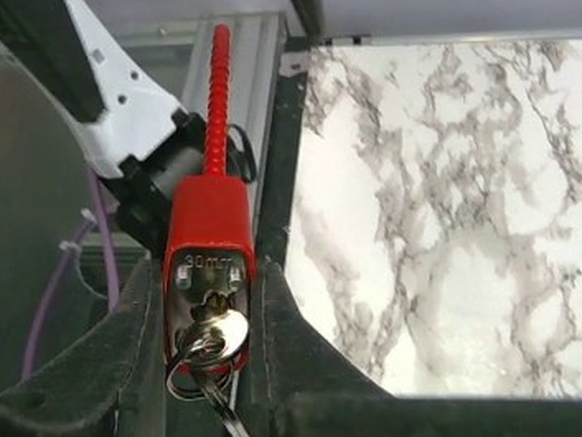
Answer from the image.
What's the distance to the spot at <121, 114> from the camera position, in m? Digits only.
0.394
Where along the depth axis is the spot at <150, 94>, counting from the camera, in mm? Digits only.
403
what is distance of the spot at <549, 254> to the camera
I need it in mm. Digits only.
506
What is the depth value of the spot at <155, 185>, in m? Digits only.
0.407
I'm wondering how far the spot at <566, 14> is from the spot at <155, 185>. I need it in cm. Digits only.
47.4
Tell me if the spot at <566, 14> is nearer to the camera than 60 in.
Yes.
